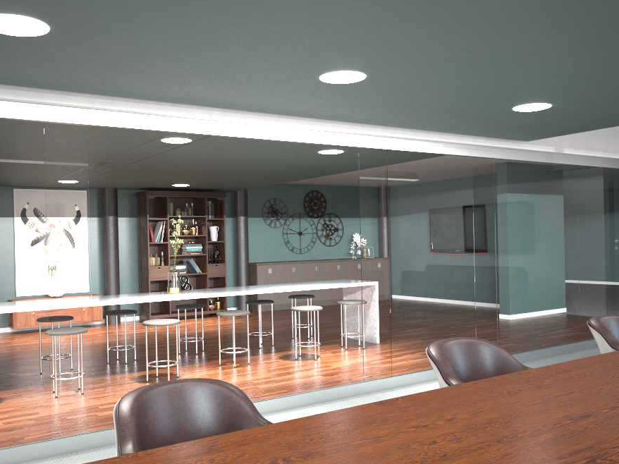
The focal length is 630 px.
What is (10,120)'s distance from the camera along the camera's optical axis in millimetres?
3407

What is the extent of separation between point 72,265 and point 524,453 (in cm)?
290

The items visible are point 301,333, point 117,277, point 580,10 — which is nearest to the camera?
point 580,10

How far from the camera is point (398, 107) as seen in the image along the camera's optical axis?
4.11 m

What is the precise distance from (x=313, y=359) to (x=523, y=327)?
2022 millimetres

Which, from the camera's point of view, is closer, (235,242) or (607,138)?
(607,138)

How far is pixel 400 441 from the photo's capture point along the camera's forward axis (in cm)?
143

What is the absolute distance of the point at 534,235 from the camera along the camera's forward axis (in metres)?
5.95

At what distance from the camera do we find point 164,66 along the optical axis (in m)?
3.03

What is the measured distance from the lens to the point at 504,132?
5183mm

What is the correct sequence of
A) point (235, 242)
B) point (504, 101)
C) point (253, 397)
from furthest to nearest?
1. point (235, 242)
2. point (253, 397)
3. point (504, 101)

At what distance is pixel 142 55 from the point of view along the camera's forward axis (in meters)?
2.84

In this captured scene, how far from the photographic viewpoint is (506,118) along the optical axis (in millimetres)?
4570

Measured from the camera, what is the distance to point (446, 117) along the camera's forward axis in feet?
14.7

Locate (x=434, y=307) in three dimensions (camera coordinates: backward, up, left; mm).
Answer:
(-5192, -624, -1039)

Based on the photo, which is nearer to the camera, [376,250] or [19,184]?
[19,184]

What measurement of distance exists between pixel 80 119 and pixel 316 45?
1.60 metres

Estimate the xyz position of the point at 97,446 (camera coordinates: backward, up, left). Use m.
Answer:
(-3.60, -1.24, 1.23)

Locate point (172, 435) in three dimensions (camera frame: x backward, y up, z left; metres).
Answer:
(-1.80, -0.59, 0.40)

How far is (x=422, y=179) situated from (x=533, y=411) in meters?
3.62

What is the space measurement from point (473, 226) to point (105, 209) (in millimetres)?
5870

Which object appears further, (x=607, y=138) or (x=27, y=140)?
(x=607, y=138)

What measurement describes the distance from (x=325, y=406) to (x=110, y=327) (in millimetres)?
5392
